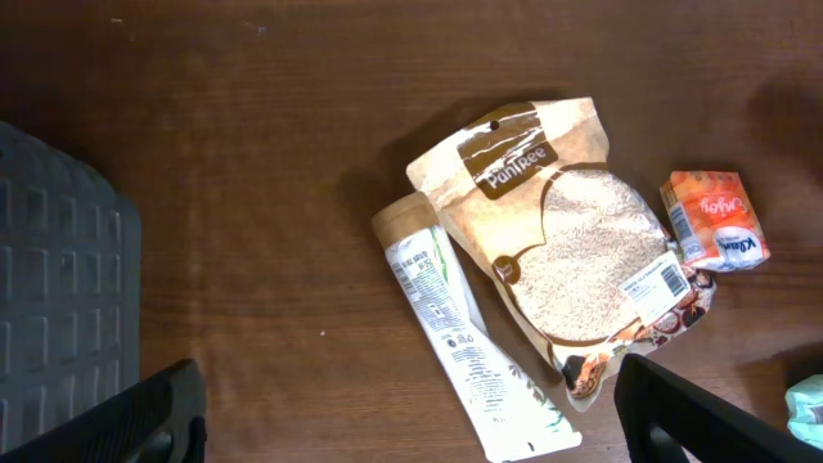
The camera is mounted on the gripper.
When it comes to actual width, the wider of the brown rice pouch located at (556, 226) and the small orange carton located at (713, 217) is the brown rice pouch.
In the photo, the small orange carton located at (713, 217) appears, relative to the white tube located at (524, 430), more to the right.
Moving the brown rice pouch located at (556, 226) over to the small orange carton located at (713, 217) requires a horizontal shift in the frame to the right.
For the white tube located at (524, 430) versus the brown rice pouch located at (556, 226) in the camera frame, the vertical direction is down.
